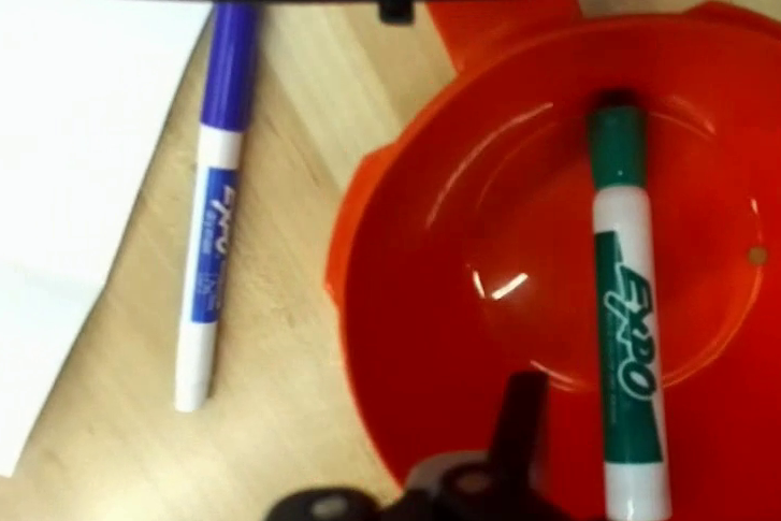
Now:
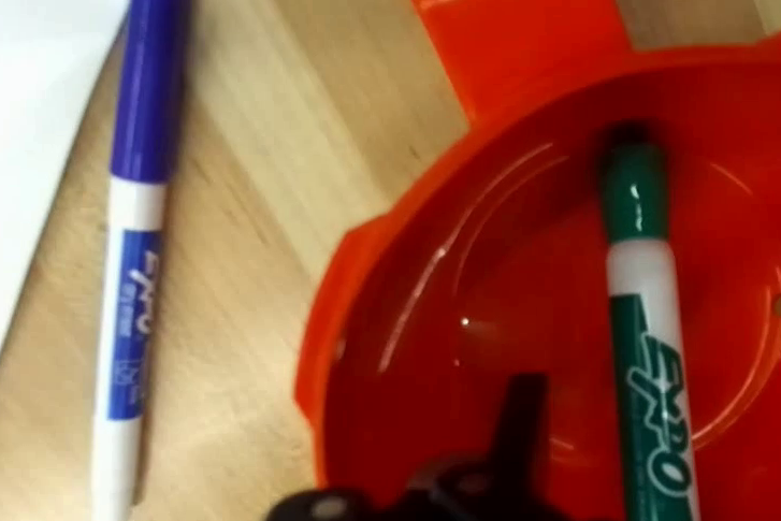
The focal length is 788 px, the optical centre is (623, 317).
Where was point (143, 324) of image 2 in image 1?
[220, 246]
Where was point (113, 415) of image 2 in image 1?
[195, 318]
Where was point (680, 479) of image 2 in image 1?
[646, 385]
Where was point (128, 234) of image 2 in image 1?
[212, 171]
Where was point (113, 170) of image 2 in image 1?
[202, 119]
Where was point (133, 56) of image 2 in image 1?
[222, 29]
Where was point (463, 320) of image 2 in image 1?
[475, 256]
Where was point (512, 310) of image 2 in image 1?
[517, 250]
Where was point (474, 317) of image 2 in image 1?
[484, 254]
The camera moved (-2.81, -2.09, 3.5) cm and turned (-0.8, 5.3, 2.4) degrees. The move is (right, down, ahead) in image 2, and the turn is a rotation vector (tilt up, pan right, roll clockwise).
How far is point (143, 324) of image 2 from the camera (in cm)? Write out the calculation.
Same point in image 1: (220, 246)
Lens distortion: small
Without the rotation = (220, 246) rotated by (0.8, -5.3, -2.4) degrees = (120, 250)
Disparity in y = 250 − 324 = -74 px
Pixels from centre = 250 − 317 = -67 px
Depth = (focal length × move down − pixels from centre × move ahead) ÷ disparity = (788 × (-2.09) − (-67) × 3.5) ÷ (-74) = (-1646.92 − (-234.5)) ÷ (-74) = -1412.42 ÷ (-74) = 19.1 cm
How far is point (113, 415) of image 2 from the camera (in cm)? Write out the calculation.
Same point in image 1: (195, 318)
Lens distortion: small
Without the rotation = (195, 318) rotated by (0.8, -5.3, -2.4) degrees = (96, 327)
Disparity in y = 327 − 415 = -88 px
Pixels from centre = 327 − 317 = 10 px
Depth = (focal length × move down − pixels from centre × move ahead) ÷ disparity = (788 × (-2.09) − 10 × 3.5) ÷ (-88) = (-1646.92 − 35) ÷ (-88) = -1681.92 ÷ (-88) = 19.1 cm
